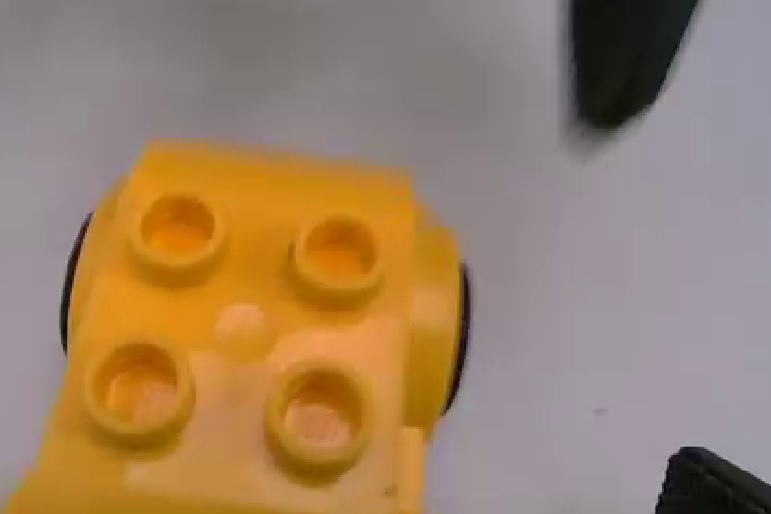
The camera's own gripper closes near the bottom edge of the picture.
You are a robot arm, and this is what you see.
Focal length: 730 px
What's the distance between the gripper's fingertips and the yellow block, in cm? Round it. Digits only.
3

